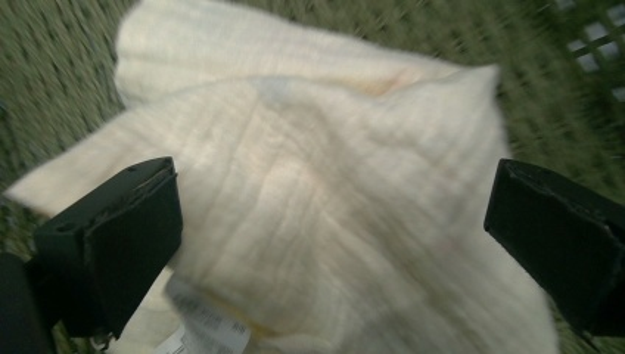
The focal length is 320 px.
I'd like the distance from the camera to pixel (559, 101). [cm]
About 13.4 centimetres
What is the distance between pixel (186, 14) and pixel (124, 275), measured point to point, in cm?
About 13.2 centimetres
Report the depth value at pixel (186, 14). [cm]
About 15.3 centimetres
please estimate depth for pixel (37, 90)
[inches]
About 6.3 inches
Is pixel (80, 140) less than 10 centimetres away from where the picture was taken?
Nope
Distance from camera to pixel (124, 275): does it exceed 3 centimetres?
Yep
